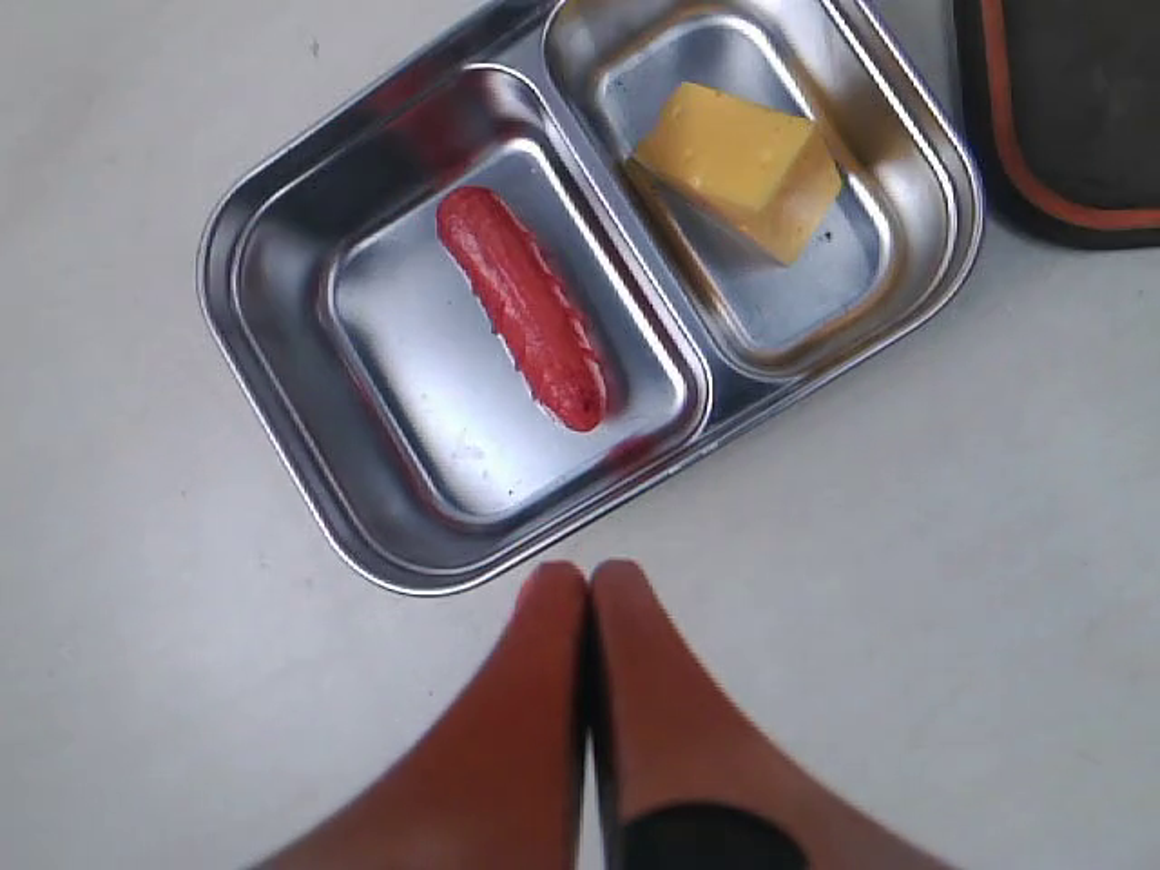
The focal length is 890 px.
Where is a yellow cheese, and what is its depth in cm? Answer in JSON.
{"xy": [754, 164], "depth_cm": 28.5}
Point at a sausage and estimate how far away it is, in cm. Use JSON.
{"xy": [541, 327], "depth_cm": 31.0}
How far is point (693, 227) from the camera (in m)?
0.33
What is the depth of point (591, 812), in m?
0.10
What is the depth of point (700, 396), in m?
0.29
